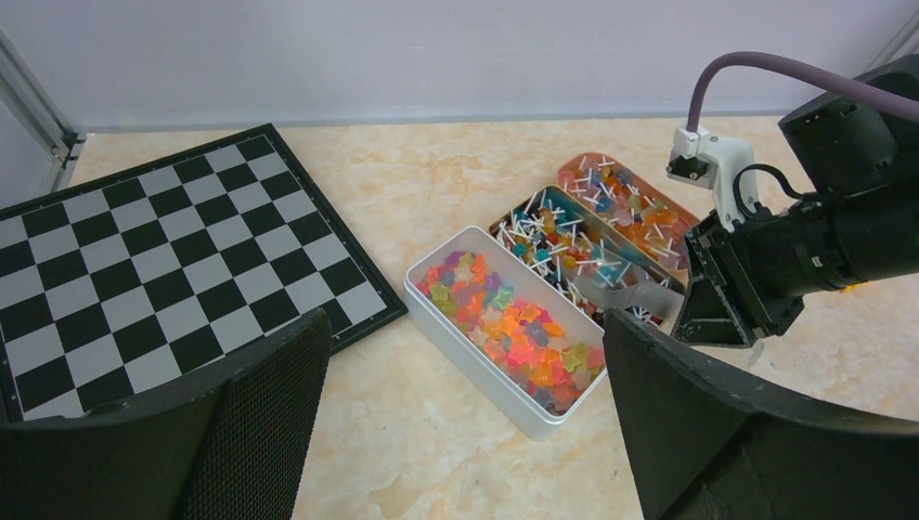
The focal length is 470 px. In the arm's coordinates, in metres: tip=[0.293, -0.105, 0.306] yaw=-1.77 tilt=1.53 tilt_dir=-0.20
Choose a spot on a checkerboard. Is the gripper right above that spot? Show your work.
Checkerboard: pixel (167, 260)
Spot straight below the gripper: (425, 504)
Offset right in the image ≈ -0.265 m
Offset up in the image ≈ 0.201 m
Image right, in the arm's axes = (cos(yaw), sin(yaw)) = (cos(-1.77), sin(-1.77)) = (-0.198, -0.980)
Image up, in the arm's axes = (-sin(yaw), cos(yaw)) = (0.980, -0.198)
Move = offset right × image right + offset up × image up = -0.265 × (-0.198, -0.980) + 0.201 × (0.980, -0.198) = (0.249, 0.220) m
Target = tip + move = (0.293, -0.105) + (0.249, 0.220) = (0.542, 0.115) m
Length of the move = √(0.249² + 0.220²) = 0.332 m
Lined up (within 0.02 m)? 0.332 ≥ 0.02, so no
